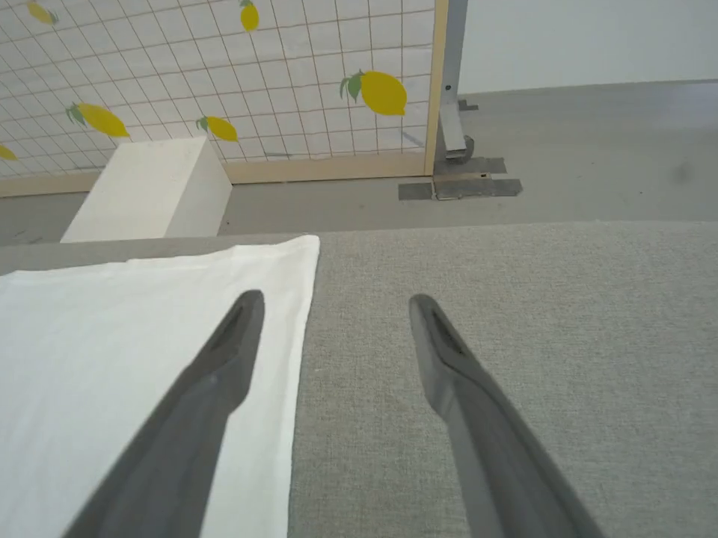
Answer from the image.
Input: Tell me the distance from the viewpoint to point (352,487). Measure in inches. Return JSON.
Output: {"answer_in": 7.5}
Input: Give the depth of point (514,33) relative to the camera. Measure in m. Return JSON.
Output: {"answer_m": 0.750}
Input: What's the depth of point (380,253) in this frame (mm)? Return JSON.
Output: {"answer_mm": 292}
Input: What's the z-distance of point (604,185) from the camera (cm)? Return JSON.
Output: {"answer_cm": 76.0}
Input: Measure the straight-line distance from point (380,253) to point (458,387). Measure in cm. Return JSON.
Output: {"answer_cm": 21.4}
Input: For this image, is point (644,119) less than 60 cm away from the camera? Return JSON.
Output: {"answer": false}
